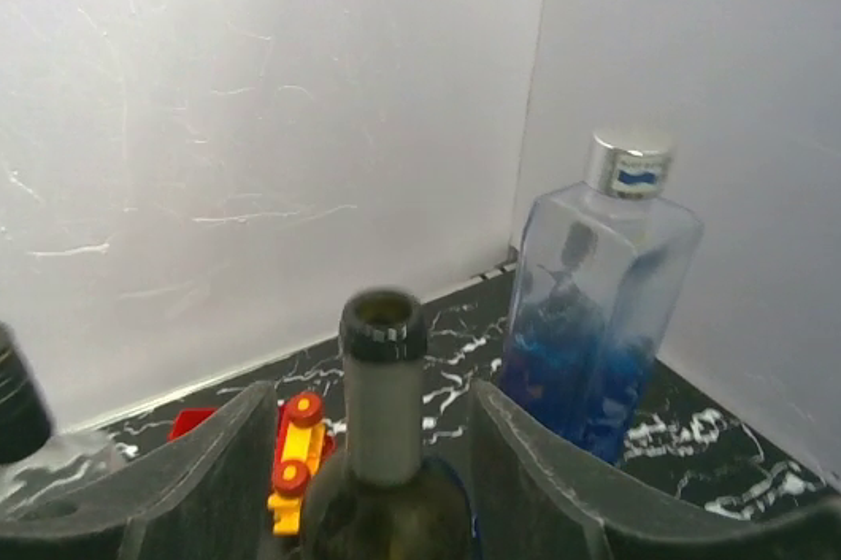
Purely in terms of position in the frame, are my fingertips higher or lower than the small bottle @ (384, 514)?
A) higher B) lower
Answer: A
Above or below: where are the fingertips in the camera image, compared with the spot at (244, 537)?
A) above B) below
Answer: A
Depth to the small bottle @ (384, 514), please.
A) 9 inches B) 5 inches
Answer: A
